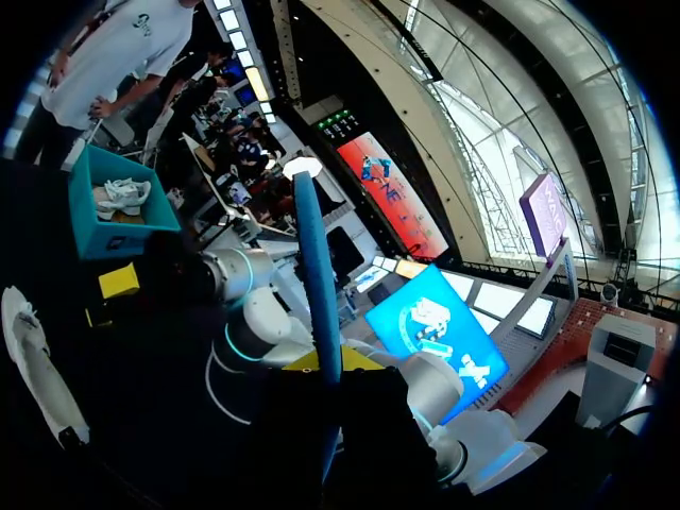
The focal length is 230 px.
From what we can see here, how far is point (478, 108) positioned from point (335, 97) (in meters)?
5.061

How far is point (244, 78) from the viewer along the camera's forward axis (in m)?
5.105

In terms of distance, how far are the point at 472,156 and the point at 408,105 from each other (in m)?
2.420

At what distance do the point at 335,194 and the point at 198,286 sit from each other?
24.489ft

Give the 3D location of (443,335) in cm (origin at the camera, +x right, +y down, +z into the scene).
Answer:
(73.2, 52.2, 137.6)

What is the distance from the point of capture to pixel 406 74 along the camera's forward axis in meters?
4.694

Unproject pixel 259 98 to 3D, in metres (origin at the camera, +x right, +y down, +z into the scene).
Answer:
(-2.883, -5.968, 6.354)

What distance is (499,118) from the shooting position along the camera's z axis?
341.3cm

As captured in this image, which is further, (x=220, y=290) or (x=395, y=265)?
(x=395, y=265)

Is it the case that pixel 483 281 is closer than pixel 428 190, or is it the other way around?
pixel 483 281

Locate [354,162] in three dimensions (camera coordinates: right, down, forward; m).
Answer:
(0.523, -3.119, 6.680)

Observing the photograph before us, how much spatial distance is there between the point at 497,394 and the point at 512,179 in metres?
4.802

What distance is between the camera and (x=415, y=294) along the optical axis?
152.9 cm

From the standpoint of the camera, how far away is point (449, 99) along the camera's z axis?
4430 mm

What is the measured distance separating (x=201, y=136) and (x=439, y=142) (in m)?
6.266

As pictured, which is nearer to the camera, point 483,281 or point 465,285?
point 483,281

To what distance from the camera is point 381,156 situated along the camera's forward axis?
6549mm

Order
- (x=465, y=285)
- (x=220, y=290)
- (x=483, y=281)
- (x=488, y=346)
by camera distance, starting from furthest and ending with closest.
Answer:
(x=465, y=285), (x=483, y=281), (x=488, y=346), (x=220, y=290)

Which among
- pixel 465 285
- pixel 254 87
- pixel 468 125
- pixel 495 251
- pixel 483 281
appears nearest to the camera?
pixel 483 281

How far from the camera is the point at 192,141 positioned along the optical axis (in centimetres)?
184.3

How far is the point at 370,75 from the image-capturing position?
4.876 m

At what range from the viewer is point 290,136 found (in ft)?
22.873

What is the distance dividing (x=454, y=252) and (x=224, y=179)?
21.240 feet
